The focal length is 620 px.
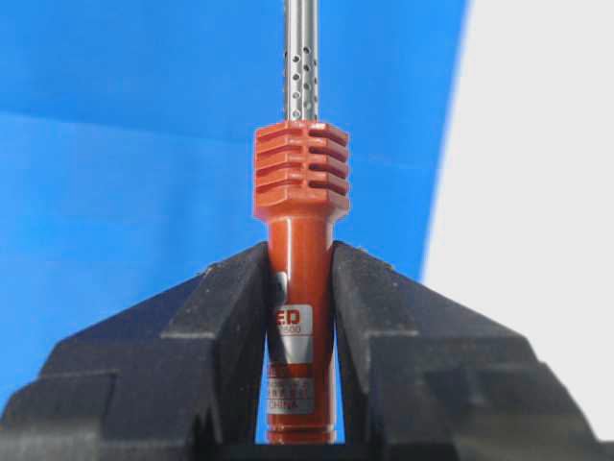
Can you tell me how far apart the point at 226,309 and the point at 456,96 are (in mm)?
186

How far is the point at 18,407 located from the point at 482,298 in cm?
20.7

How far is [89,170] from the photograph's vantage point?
271 millimetres

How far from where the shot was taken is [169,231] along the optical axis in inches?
10.45

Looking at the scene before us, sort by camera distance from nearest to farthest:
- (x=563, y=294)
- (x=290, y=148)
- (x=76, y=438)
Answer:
(x=76, y=438)
(x=290, y=148)
(x=563, y=294)

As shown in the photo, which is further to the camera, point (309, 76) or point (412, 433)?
point (309, 76)

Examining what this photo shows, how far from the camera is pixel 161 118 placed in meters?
0.268

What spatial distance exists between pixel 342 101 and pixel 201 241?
83 mm

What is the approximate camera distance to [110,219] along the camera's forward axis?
0.269m

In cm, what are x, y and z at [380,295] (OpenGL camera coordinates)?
(1.3, -0.9, -10.4)

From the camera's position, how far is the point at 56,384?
0.230 ft

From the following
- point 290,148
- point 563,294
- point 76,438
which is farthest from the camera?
point 563,294

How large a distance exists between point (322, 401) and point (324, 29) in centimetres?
17.1

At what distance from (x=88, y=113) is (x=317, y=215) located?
16.5 centimetres

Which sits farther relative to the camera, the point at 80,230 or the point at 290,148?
the point at 80,230

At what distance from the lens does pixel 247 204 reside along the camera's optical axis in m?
0.263

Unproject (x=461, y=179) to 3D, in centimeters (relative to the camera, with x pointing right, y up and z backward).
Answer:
(6.3, 2.4, -24.9)

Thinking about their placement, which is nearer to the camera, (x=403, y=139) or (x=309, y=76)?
(x=309, y=76)

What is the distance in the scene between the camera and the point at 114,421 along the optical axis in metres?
0.066

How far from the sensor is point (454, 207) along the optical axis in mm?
249

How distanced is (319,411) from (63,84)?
20.1 cm

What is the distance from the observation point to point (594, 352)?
0.792ft

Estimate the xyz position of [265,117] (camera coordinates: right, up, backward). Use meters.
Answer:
(-0.016, 0.052, -0.264)
